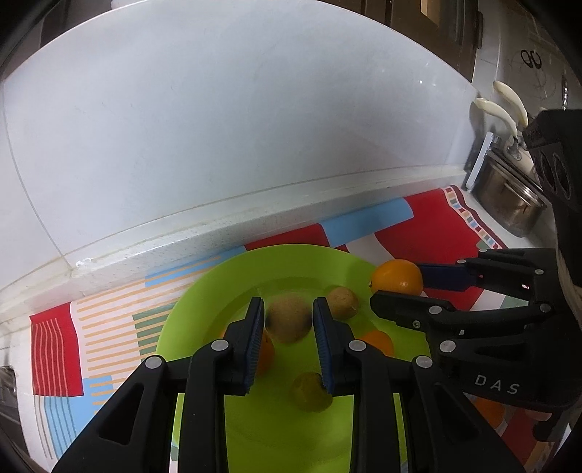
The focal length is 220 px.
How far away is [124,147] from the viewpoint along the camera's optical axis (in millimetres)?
117

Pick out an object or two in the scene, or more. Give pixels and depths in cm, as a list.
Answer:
- brownish fruit (289, 318): 10.8 cm

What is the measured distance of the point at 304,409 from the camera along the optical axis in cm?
11.6

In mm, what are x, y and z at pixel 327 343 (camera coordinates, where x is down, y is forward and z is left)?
(38, 82, -16)

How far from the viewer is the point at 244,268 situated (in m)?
0.19

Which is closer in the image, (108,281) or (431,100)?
(108,281)

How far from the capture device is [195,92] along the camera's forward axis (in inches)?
4.67

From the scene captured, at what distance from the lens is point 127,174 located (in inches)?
5.20

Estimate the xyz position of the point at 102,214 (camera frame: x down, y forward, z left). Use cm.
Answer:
(-2.7, 13.8, 15.7)

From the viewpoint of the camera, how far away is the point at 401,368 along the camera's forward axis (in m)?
0.07

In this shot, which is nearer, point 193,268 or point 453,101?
point 193,268

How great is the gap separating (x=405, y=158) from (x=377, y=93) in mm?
126

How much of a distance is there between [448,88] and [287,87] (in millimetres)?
271

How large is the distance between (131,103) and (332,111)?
0.17 m

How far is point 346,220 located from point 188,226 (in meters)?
0.17

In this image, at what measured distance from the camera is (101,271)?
0.15 metres

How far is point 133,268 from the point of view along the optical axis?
0.17m

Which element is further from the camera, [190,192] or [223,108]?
[190,192]
